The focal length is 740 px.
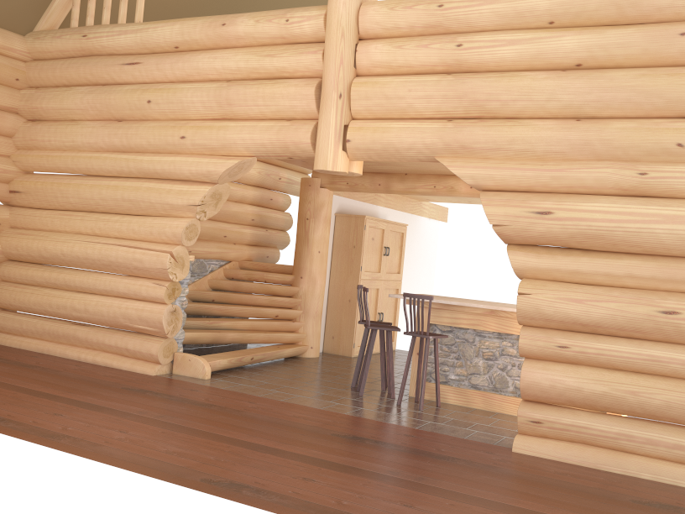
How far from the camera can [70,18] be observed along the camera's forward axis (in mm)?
10931

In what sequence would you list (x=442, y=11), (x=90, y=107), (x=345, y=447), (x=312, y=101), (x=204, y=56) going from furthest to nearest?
(x=90, y=107), (x=204, y=56), (x=312, y=101), (x=442, y=11), (x=345, y=447)

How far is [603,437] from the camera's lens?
6723 millimetres

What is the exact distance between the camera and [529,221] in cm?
706

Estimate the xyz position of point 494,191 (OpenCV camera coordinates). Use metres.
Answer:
(1.52, -0.66, 7.48)

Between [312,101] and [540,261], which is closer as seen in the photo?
[540,261]

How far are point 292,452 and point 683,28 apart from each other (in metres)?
5.06

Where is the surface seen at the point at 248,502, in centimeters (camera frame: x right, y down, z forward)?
(-62, 162, 492)

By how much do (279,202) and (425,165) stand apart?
13.0ft

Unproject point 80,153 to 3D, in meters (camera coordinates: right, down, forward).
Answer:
(-3.55, -1.41, 10.07)

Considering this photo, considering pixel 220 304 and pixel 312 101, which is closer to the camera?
pixel 312 101

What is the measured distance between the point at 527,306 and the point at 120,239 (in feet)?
17.7

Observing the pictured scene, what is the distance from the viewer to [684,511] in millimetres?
5640

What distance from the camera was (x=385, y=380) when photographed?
9910 mm

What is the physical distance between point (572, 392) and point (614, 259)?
4.18ft

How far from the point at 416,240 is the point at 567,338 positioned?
30.8 ft

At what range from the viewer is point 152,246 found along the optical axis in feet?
30.7

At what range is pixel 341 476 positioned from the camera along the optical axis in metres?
5.70

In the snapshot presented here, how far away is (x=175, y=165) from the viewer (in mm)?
9217

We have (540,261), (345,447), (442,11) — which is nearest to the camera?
(345,447)

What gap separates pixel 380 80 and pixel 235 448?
411 cm

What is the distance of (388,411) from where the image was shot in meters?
8.30
